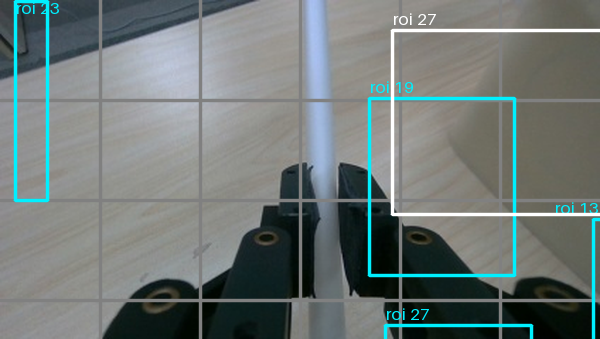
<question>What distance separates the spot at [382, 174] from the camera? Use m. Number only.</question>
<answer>0.196</answer>
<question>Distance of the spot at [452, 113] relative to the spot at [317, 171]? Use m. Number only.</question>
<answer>0.158</answer>
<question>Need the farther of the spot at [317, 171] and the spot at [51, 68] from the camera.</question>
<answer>spot at [51, 68]</answer>
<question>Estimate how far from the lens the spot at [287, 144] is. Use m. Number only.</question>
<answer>0.207</answer>
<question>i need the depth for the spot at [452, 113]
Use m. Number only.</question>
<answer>0.223</answer>
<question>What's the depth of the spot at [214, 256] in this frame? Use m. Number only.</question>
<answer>0.168</answer>
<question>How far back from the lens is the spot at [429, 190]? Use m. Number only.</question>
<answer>0.190</answer>
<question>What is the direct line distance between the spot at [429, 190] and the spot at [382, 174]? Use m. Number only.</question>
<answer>0.030</answer>
